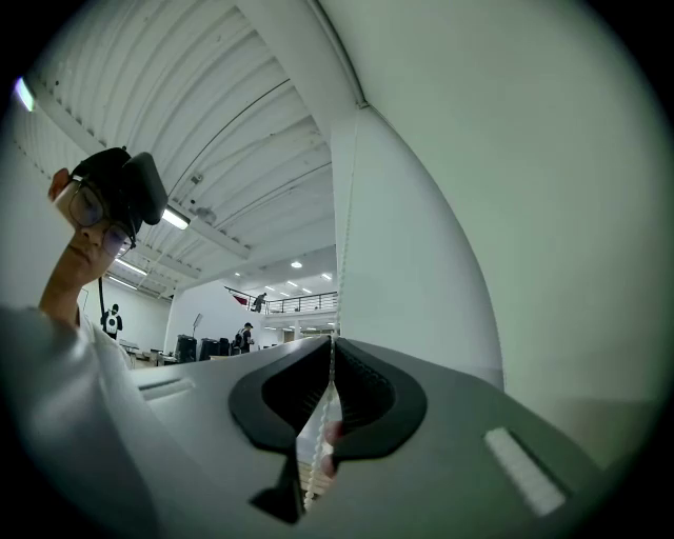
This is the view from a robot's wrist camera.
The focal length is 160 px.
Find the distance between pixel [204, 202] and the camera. The depth at pixel [204, 202] is 137.8 cm.
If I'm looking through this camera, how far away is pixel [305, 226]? The distance from the camera to pixel [305, 226] is 188.6 cm.
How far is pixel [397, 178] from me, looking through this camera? Pixel [397, 178] appears at a camera distance of 31.5 cm.
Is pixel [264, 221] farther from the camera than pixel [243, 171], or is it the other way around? For pixel [264, 221] versus pixel [243, 171], the deeper object is pixel [264, 221].
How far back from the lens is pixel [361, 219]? From where the picture was taken, pixel [361, 219] is about 31.2 cm away.
